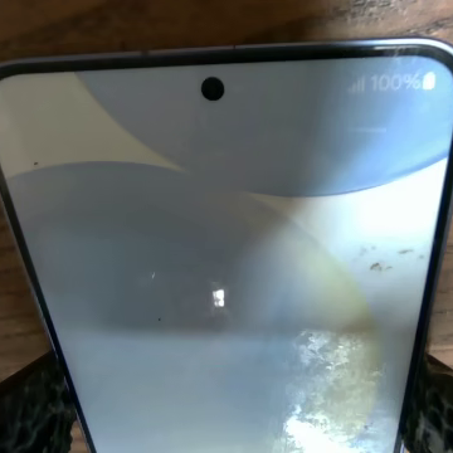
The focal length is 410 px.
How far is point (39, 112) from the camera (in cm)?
6.3
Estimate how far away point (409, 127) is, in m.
0.06
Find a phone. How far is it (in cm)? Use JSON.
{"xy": [227, 176], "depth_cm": 6.6}
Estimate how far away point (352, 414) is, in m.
0.09
